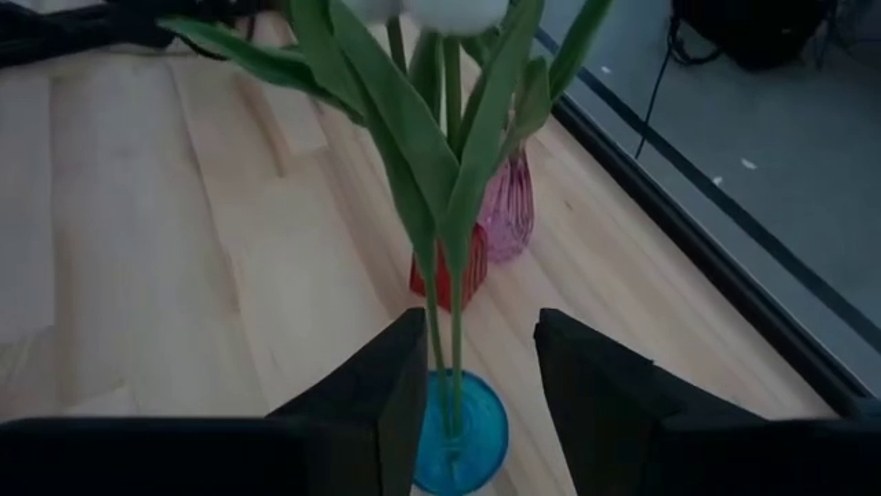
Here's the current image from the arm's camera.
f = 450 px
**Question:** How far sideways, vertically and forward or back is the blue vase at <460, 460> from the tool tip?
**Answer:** left by 0.0 in, down by 6.4 in, forward by 4.6 in

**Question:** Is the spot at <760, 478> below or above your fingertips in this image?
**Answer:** below

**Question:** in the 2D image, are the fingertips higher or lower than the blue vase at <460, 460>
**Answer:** higher

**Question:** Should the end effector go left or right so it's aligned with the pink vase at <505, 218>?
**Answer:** right

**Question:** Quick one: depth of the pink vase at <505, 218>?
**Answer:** 15.4 in

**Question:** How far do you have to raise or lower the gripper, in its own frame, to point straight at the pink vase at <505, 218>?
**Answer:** down by 2.2 in

